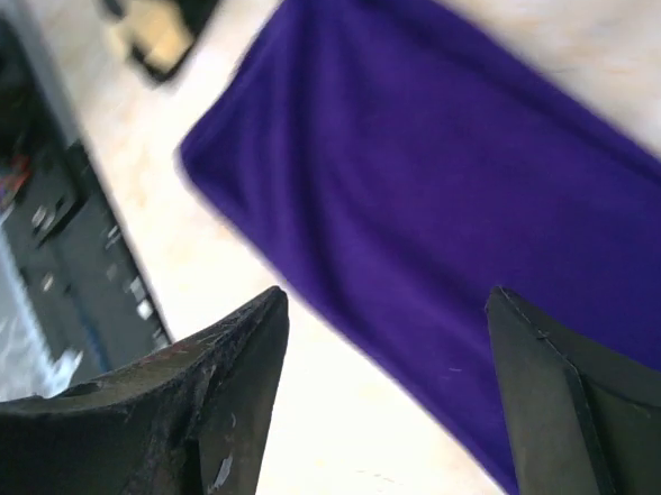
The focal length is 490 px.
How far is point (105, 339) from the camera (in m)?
0.349
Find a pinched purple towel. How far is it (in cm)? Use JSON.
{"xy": [418, 177], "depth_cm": 24.0}
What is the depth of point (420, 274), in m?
0.239
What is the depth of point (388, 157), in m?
0.247
